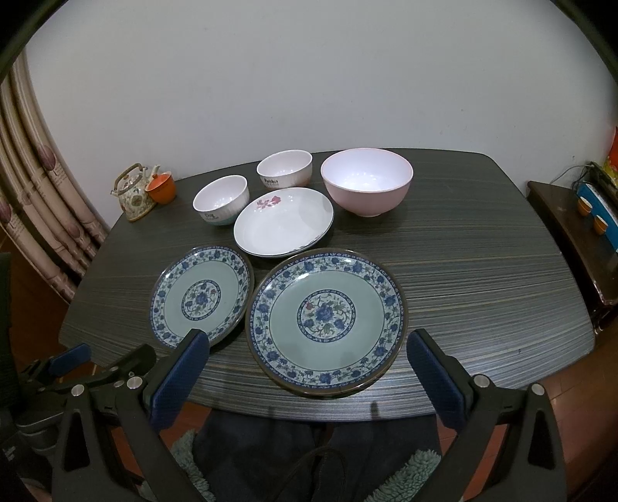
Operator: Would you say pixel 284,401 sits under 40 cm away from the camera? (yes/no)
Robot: yes
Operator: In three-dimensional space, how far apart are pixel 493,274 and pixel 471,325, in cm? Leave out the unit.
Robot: 10.3
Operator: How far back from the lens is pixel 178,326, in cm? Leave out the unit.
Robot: 31.0
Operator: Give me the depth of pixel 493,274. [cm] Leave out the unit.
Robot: 28.3
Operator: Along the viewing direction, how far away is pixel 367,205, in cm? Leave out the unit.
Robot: 33.6
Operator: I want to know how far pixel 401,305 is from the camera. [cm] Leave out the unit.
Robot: 26.2
